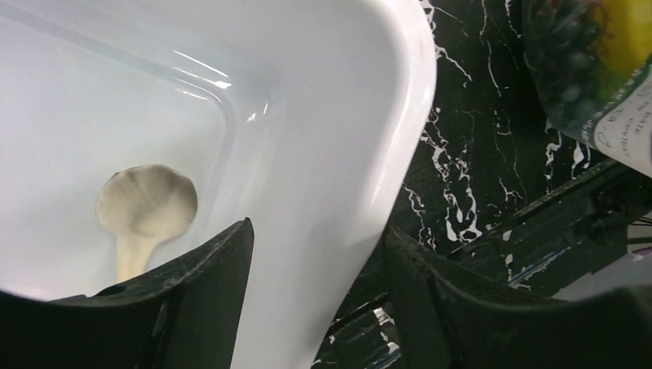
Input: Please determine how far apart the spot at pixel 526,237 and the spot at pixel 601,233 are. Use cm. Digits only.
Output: 11.6
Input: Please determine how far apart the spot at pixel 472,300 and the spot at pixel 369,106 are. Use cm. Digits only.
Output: 9.7
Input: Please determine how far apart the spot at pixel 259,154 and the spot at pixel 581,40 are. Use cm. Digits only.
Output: 28.0
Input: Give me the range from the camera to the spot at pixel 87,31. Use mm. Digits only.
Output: 206
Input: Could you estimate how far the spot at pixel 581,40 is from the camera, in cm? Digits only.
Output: 27.0
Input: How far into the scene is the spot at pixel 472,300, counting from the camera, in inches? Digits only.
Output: 2.5
